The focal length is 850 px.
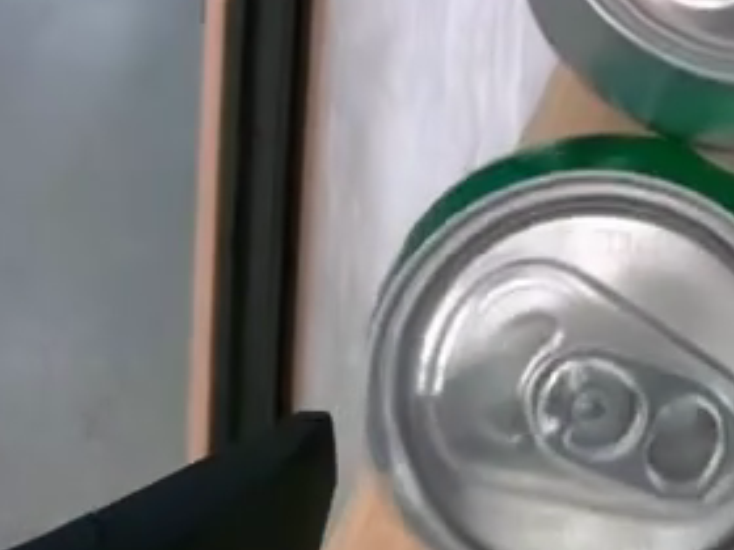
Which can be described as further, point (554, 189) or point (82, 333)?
point (82, 333)

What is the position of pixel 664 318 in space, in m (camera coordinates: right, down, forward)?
(0.033, 0.005, 0.089)

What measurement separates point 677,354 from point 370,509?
0.527 ft

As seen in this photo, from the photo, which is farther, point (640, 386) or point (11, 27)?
point (11, 27)

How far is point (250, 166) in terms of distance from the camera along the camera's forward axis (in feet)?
0.913

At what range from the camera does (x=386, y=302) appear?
99 mm

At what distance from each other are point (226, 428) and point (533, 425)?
0.659 feet

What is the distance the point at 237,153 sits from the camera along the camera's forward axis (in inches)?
10.93

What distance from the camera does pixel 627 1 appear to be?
8.9 centimetres

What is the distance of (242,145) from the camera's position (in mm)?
278

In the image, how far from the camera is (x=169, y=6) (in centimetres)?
124.6

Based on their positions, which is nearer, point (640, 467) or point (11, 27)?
point (640, 467)

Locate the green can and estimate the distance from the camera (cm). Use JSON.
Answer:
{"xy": [604, 386], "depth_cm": 9.1}

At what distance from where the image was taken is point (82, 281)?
1334mm

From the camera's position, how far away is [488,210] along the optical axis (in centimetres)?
9.4

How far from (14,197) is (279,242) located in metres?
1.179

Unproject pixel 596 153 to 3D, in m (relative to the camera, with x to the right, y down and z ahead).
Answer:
(0.027, -0.014, 0.097)

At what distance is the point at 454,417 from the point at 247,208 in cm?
19.2
